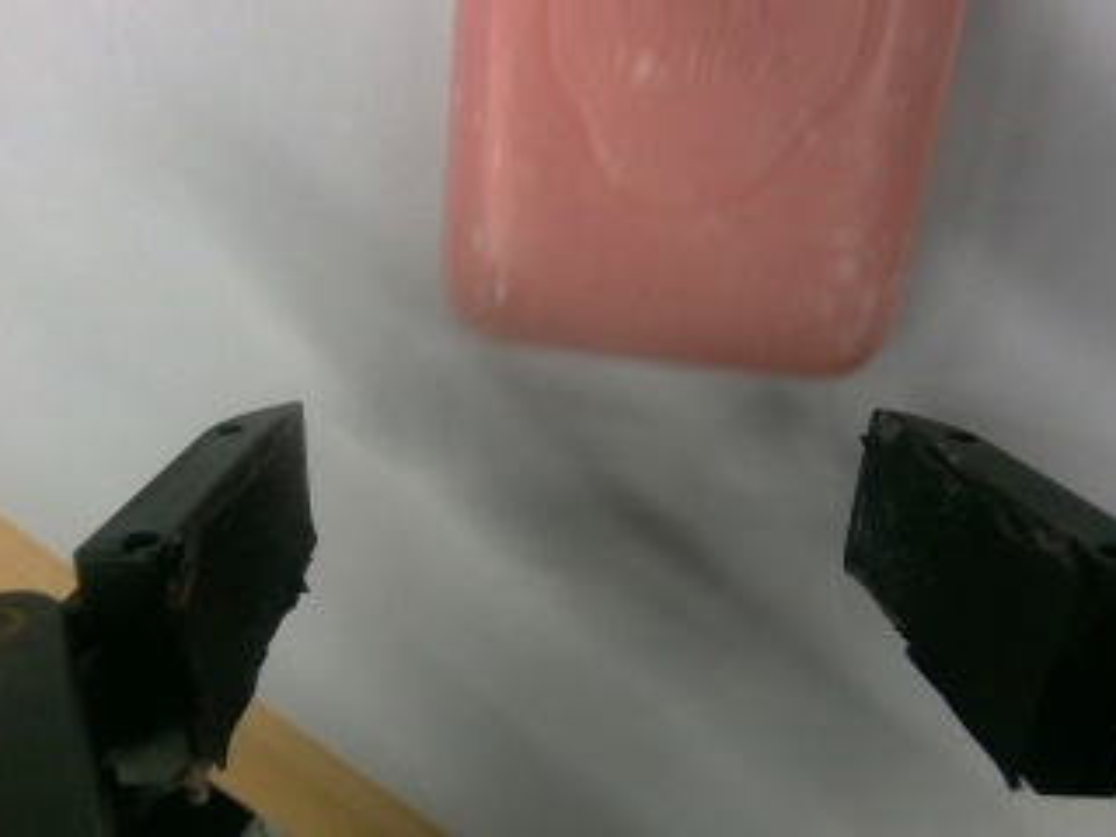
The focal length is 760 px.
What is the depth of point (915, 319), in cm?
11.4
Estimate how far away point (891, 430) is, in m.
0.090
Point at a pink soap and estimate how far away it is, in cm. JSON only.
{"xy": [702, 172], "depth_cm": 8.4}
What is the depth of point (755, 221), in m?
0.085
